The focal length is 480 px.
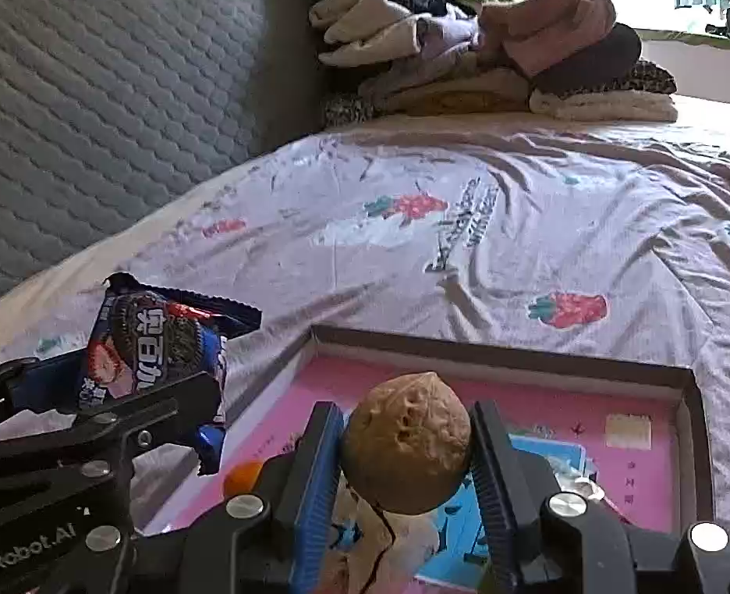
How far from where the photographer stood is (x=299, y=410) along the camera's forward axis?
352 mm

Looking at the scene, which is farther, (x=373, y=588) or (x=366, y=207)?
(x=366, y=207)

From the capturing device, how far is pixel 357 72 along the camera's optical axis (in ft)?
4.239

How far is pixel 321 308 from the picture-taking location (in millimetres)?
462

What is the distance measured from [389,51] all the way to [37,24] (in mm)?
870

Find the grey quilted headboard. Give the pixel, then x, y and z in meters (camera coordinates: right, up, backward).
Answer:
(23,97), at (-0.600, 0.336, -0.622)

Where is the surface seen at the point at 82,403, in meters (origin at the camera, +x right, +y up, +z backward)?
(-0.101, -0.037, -0.146)

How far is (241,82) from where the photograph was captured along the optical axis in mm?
1084

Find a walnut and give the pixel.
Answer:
(409,445)

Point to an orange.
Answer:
[242, 480]

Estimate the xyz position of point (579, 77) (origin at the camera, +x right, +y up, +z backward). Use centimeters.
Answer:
(50.9, 53.2, -98.6)

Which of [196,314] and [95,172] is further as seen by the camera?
[95,172]

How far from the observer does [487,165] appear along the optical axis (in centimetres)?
72.9

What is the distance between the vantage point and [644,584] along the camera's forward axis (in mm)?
60

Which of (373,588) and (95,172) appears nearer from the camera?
(373,588)

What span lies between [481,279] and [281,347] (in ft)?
0.664

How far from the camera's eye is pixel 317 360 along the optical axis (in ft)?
1.310

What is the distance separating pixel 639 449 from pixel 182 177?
37.90 inches

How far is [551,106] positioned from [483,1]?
72.6 cm

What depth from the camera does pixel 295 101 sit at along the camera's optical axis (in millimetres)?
1244
